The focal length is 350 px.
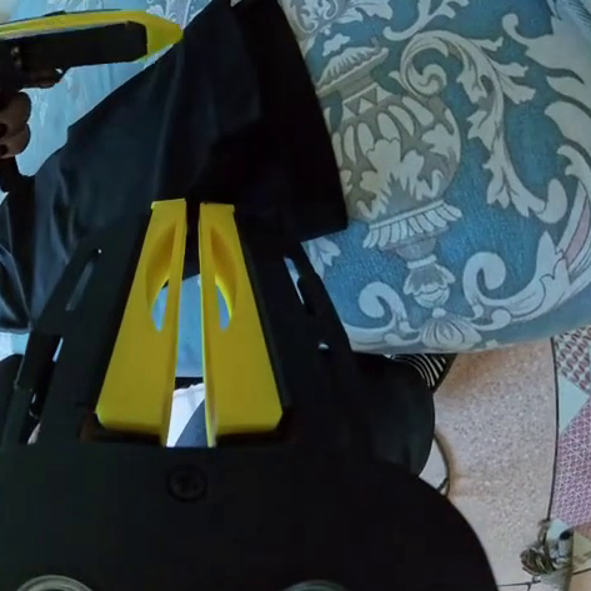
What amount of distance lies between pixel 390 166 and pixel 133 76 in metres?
0.31

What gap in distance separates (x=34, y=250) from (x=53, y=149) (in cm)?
18.2

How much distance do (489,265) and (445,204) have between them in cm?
3.9

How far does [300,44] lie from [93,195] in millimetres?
293

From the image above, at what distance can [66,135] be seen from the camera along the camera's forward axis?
0.41 metres

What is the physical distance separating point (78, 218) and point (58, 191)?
95mm

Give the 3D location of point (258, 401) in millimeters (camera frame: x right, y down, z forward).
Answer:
(-7, 21, 70)

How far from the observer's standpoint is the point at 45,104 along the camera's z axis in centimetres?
46.0

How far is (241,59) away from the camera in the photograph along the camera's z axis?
21.9 cm

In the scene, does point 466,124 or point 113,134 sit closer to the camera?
point 466,124

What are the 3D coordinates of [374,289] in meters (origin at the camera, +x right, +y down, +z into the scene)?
(0.044, -0.003, 0.202)

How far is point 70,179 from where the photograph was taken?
1.254 feet

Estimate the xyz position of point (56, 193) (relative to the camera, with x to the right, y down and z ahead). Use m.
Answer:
(-0.347, -0.142, 0.416)

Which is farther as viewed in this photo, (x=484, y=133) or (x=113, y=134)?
(x=113, y=134)

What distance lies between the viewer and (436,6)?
15.8cm

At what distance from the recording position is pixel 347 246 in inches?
8.04

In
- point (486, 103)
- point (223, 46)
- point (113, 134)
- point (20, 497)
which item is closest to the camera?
point (20, 497)

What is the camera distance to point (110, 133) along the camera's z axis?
32.6cm

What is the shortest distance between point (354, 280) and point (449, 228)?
0.06 m

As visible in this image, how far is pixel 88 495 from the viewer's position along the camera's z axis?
44mm

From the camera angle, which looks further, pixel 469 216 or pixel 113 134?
pixel 113 134

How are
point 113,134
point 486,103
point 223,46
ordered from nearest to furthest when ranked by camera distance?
1. point 486,103
2. point 223,46
3. point 113,134

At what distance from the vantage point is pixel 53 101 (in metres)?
0.44
